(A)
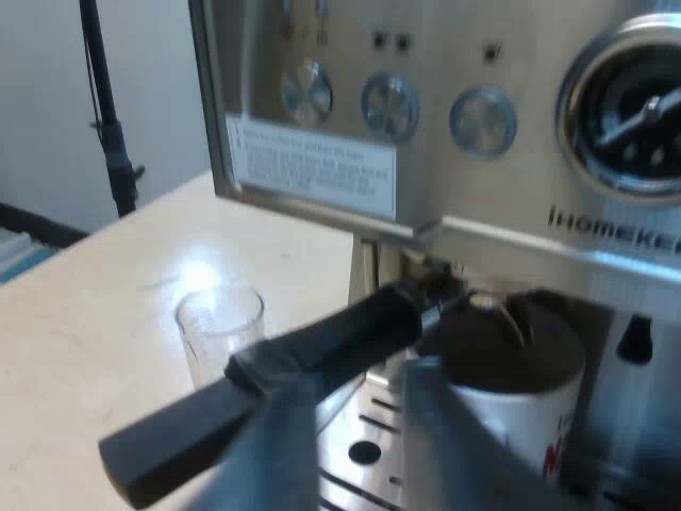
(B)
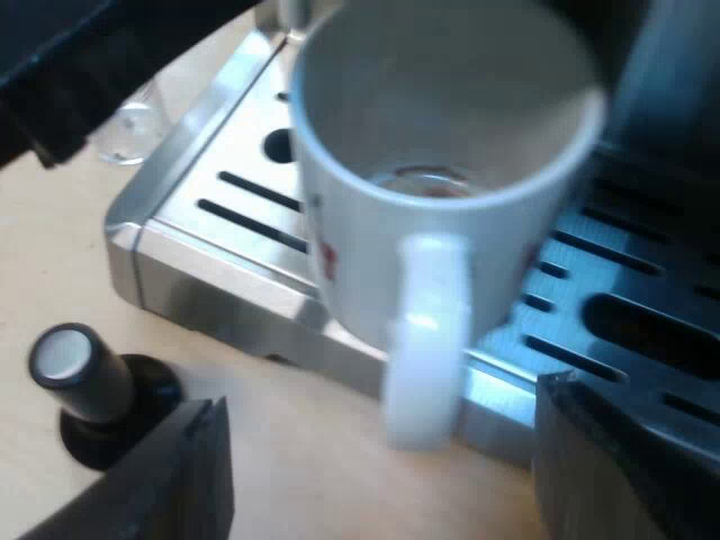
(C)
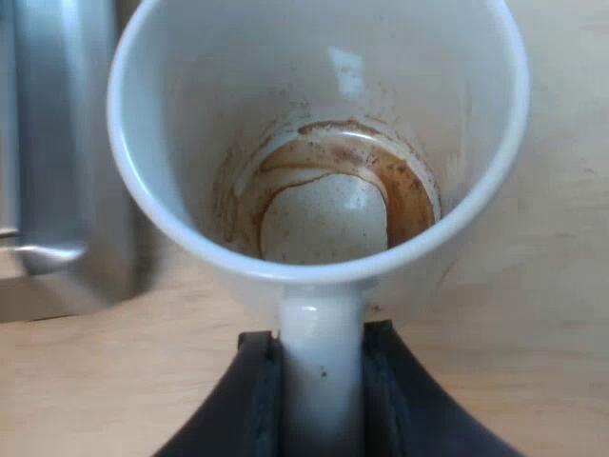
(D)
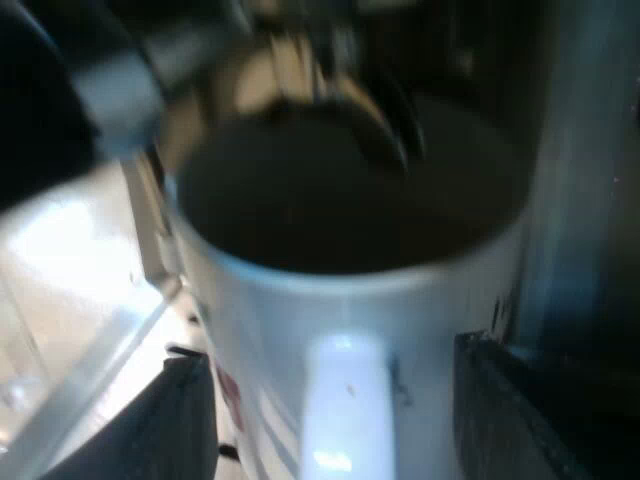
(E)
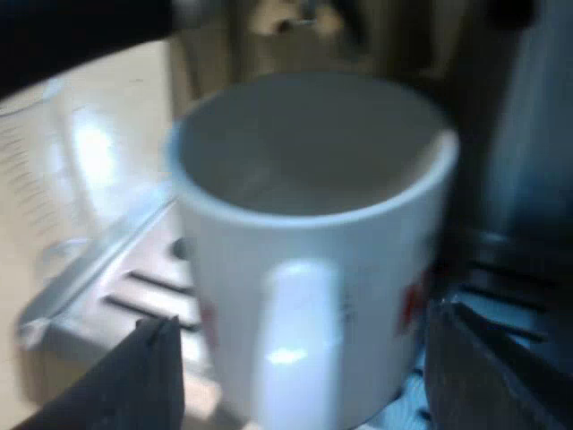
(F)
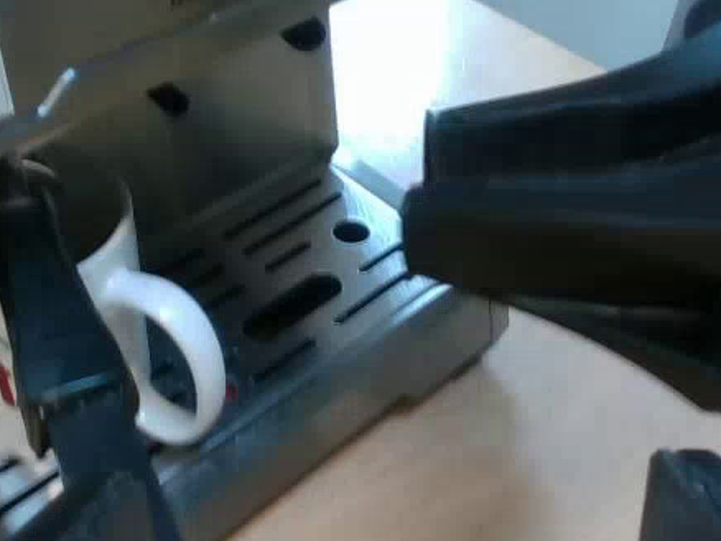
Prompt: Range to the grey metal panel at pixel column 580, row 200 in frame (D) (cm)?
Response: That's 17.5 centimeters.

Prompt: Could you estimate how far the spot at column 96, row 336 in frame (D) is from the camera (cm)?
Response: Estimated at 23.8 centimeters.

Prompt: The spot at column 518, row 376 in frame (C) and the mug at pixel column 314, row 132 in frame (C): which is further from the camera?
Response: The spot at column 518, row 376 in frame (C), it's more distant.

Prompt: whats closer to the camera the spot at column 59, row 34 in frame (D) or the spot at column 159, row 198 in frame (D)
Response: It's the spot at column 59, row 34 in frame (D).

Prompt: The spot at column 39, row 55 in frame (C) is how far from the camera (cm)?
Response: Its depth is about 22.4 centimeters.

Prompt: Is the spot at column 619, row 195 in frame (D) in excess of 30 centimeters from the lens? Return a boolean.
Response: false

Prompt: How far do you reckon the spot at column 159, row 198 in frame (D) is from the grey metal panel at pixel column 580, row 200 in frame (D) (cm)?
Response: Around 14.6 centimeters.

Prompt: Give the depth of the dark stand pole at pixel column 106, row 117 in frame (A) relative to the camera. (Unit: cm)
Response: Around 117.7 centimeters.

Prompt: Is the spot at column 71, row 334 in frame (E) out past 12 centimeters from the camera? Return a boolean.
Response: true

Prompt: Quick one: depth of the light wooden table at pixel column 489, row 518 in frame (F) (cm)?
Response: It's roughly 45.0 centimeters from the lens.

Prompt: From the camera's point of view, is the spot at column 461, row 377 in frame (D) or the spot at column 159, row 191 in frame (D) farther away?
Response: That would be the spot at column 159, row 191 in frame (D).

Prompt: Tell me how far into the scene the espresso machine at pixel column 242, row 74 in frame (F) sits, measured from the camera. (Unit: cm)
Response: 46.3 centimeters.

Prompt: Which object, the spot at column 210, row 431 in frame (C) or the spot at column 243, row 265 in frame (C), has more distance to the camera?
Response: The spot at column 243, row 265 in frame (C) is the farther one.

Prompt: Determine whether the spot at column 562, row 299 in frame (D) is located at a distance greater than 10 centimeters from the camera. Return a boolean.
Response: true

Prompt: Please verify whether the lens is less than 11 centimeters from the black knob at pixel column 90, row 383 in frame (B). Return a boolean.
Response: false

